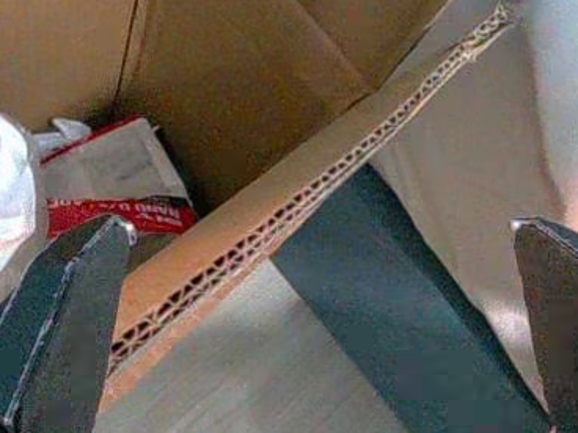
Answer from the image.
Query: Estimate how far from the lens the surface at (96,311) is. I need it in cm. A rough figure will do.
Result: 9 cm
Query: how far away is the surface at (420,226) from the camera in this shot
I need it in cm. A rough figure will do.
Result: 46 cm
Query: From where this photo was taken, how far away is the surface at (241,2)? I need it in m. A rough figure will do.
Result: 0.36 m
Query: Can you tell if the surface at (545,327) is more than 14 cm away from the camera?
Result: no
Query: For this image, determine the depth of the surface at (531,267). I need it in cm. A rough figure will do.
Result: 11 cm
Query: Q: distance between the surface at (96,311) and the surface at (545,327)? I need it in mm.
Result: 68 mm
